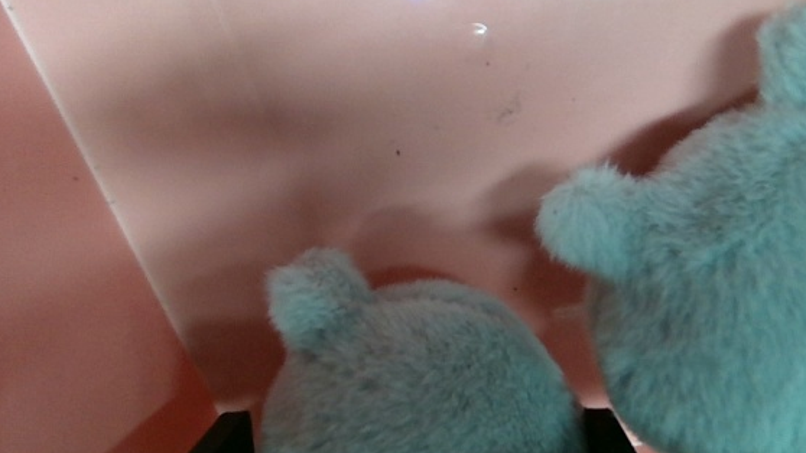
* **claw tip to the plush toy at (x=423, y=432) distance:** 2 inches
